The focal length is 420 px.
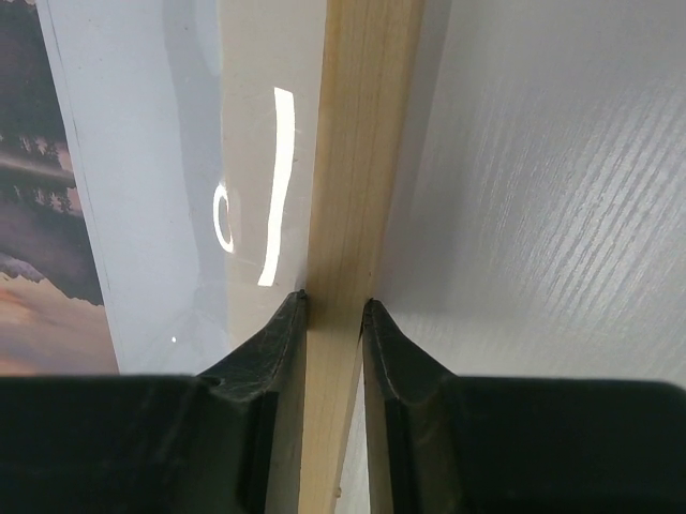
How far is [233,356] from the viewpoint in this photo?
91 mm

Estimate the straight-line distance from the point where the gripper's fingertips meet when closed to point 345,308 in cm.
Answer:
0.7

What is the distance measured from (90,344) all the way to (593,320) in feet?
0.73

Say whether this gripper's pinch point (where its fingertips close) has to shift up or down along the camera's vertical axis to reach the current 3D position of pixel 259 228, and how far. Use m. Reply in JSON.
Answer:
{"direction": "up", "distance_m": 0.028}

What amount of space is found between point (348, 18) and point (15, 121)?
13.8cm

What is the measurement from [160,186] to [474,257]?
0.11 m

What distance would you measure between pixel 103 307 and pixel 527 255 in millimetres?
182

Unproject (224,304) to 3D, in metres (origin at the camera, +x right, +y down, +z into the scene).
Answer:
(-0.048, 0.019, 0.168)

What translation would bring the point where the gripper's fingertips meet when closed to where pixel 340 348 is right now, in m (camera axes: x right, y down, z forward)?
(0.001, 0.015, 0.002)

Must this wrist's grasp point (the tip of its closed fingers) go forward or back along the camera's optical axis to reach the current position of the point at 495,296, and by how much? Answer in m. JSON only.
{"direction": "back", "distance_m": 0.019}

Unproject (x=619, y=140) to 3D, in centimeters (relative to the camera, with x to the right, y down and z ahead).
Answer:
(6.7, -2.8, 10.2)

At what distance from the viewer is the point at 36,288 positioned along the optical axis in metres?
0.20

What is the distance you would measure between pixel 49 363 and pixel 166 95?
185 mm

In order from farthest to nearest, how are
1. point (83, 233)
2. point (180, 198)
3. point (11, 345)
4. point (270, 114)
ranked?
point (11, 345), point (83, 233), point (180, 198), point (270, 114)

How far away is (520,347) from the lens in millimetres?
136

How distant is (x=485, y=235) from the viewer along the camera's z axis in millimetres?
123

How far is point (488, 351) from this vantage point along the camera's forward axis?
0.14 metres

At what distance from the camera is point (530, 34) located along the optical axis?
9.8cm

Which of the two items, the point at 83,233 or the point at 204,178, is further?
the point at 83,233

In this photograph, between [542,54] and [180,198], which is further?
[180,198]

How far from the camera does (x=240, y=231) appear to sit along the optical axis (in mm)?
150

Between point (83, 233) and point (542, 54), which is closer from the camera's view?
point (542, 54)

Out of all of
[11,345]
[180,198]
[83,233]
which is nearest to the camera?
[180,198]

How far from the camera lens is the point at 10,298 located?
21.5 cm

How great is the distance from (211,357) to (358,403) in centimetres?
6.9

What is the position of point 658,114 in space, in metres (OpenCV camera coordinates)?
(0.073, -0.033, 0.097)

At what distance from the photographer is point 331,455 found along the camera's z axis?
17.9 cm
